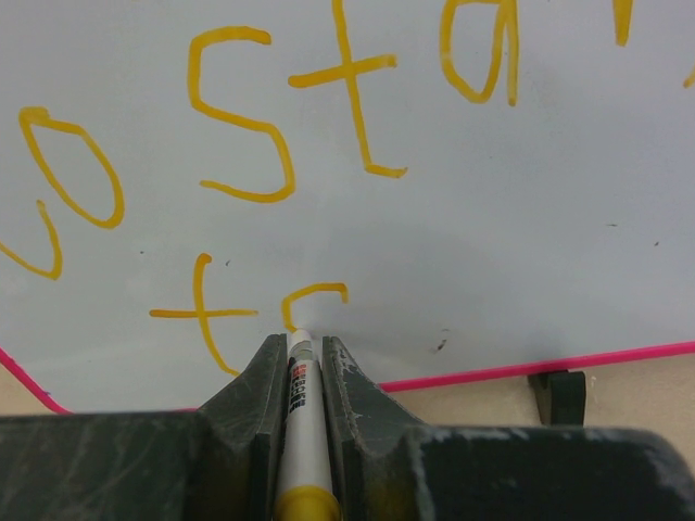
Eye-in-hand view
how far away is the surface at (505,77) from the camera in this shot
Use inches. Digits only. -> 5.2
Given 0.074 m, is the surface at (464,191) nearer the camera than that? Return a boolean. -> False
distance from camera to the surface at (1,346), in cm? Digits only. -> 20.3
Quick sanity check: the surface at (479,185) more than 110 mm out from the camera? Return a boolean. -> True
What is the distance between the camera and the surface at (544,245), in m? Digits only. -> 0.166
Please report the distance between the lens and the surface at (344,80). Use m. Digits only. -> 0.133
